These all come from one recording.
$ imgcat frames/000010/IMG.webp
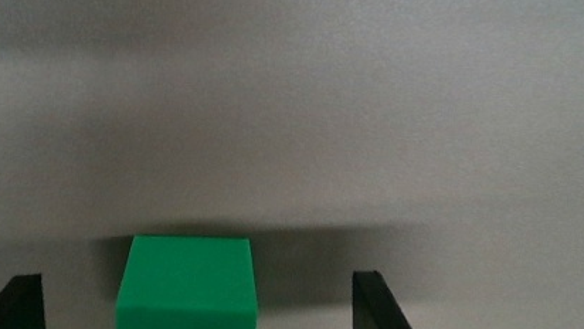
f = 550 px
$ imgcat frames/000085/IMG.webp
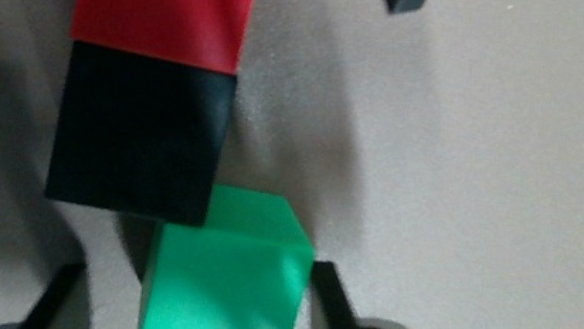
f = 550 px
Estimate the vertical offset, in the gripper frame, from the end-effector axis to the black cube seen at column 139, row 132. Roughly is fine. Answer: 54 mm up
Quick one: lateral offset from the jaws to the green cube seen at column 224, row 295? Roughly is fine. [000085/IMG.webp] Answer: 8 mm to the right
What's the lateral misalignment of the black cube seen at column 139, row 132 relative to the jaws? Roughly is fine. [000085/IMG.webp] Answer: 10 mm to the left
